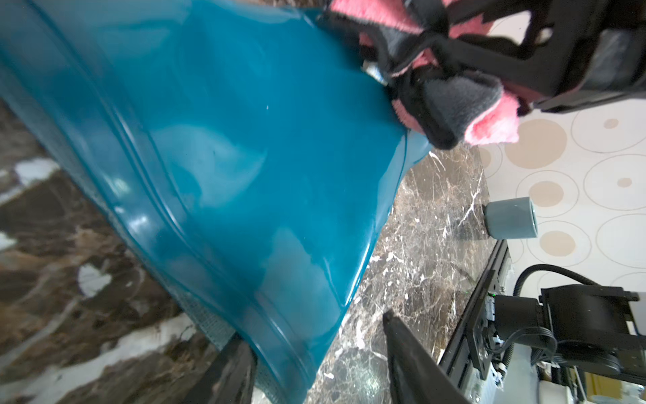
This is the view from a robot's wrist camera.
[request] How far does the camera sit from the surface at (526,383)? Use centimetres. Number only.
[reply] 49.1
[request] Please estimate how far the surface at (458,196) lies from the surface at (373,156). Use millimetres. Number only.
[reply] 289
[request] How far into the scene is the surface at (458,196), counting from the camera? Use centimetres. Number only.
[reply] 38.0
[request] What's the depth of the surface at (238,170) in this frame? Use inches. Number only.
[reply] 4.0
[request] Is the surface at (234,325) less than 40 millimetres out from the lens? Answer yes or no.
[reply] No.
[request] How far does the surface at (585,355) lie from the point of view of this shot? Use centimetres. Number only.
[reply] 27.9
